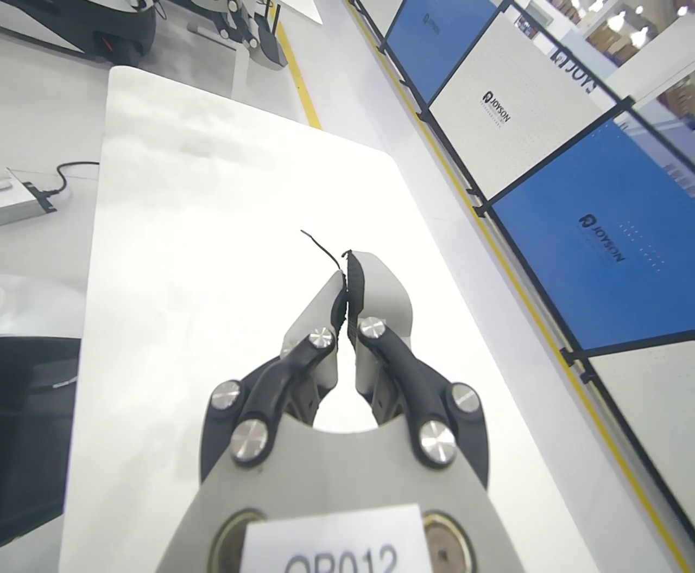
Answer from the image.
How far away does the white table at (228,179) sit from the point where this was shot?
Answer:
about 0.370 m
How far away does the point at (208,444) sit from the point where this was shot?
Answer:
about 0.060 m
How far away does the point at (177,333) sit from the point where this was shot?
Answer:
about 0.249 m
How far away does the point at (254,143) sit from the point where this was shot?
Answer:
about 0.433 m
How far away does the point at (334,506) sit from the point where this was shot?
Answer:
about 0.048 m
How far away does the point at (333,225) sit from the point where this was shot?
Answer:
about 0.440 m
